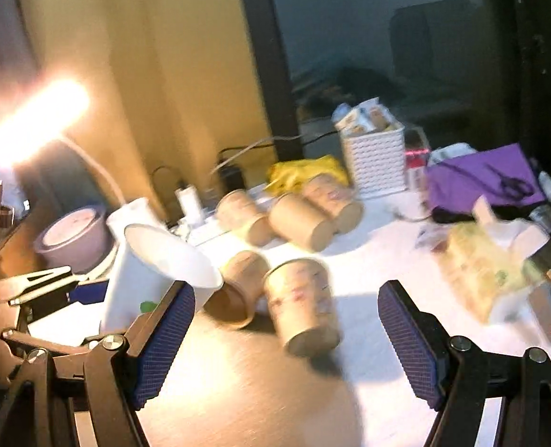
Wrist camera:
Q1. Find the distance between point [270, 329] and the camera. Answer in inches.
A1. Around 12.1 inches.

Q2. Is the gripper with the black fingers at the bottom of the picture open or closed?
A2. The gripper is open.

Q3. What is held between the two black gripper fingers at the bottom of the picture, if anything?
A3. Nothing

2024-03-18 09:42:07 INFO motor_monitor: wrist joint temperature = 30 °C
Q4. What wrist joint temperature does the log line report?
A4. 30 °C

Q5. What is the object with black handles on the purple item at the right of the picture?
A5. A pair of scissors

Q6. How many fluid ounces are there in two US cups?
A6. There are 16 US fluid ounces in two US cups.

